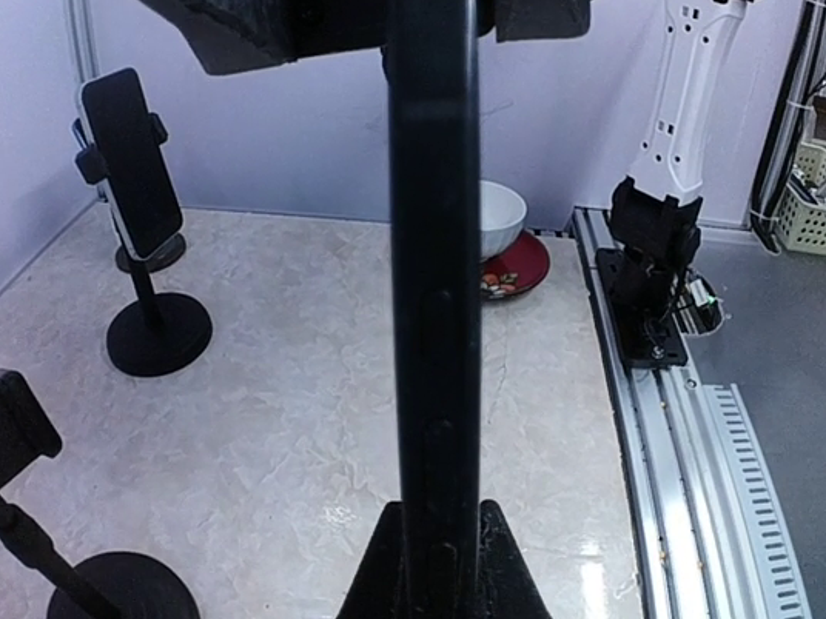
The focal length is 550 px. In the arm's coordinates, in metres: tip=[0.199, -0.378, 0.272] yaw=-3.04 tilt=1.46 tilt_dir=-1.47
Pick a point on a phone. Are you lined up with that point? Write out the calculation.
Phone: pixel (117, 122)
Going straight down, the gripper lands at: (439, 522)
Offset right in the picture ≈ -0.237 m
Offset up in the picture ≈ 0.305 m
Picture right, in the arm's axes = (cos(yaw), sin(yaw)) = (cos(-3.04), sin(-3.04)) = (-0.995, -0.101)
Picture up, in the arm's axes = (-sin(yaw), cos(yaw)) = (0.101, -0.995)
Move = offset right * picture right + offset up * picture up = -0.237 * (-0.995, -0.101) + 0.305 * (0.101, -0.995) = (0.267, -0.280) m
Target = tip + move = (0.199, -0.378) + (0.267, -0.280) = (0.466, -0.658) m
Distance to move = sqrt(0.267^2 + (-0.280)^2) = 0.387 m
Lined up (within 0.02 m)? 0.387 >= 0.02, so no
